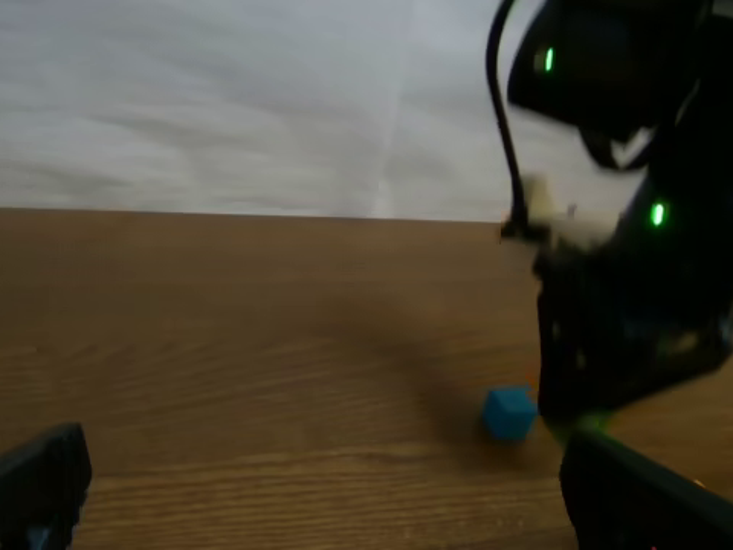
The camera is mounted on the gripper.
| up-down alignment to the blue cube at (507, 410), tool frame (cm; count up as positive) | -16 |
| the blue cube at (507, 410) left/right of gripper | right |
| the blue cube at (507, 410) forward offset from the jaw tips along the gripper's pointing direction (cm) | 20 |
